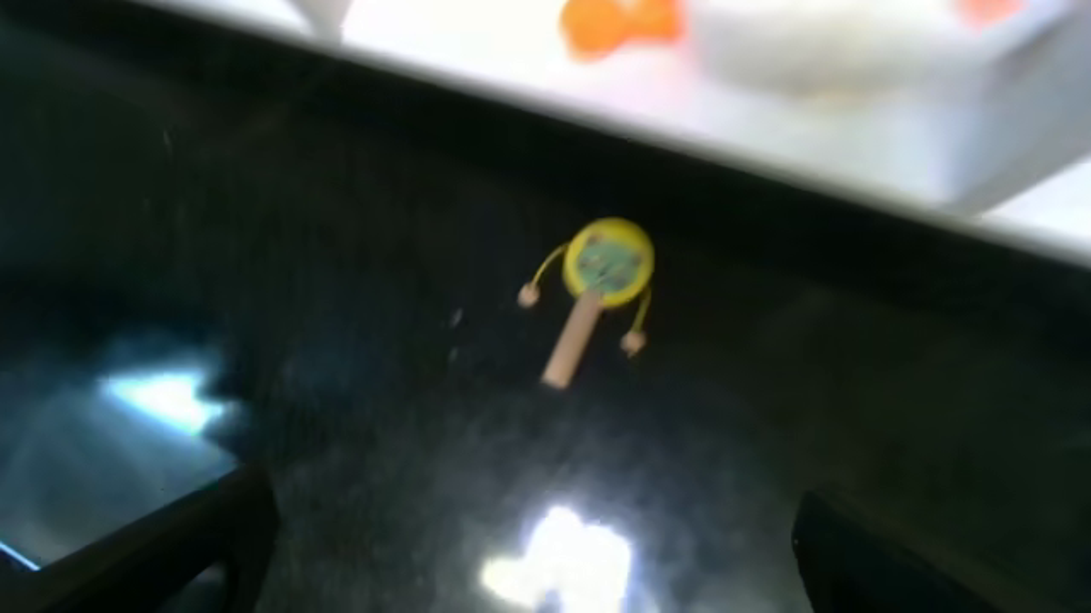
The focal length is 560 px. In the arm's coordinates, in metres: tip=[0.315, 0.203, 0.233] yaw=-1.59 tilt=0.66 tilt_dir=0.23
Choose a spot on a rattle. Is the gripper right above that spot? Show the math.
Rattle: pixel (607, 254)
Where the gripper would land: (618, 422)
Offset right in the picture ≈ -0.007 m
Offset up in the picture ≈ 0.096 m
Picture right, in the arm's axes = (cos(yaw), sin(yaw)) = (cos(-1.59), sin(-1.59)) = (-0.019, -1.000)
Picture up, in the arm's axes = (-sin(yaw), cos(yaw)) = (1.000, -0.019)
Move = offset right × picture right + offset up × picture up = -0.007 × (-0.019, -1.000) + 0.096 × (1.000, -0.019) = (0.096, 0.005) m
New position = tip + move = (0.315, 0.203) + (0.096, 0.005) = (0.411, 0.208) m
Distance to move = √(0.096² + 0.005²) = 0.096 m
Lined up (within 0.02 m)? 0.096 ≥ 0.02, so no
